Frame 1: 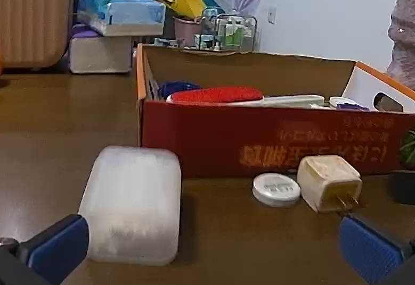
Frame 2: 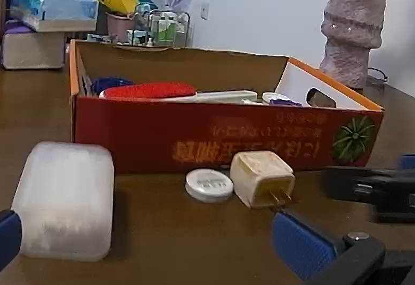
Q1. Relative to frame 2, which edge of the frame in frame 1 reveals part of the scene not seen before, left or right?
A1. Left

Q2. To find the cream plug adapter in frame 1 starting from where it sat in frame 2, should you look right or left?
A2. Right

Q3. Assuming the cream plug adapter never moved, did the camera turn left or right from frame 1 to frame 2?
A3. Right

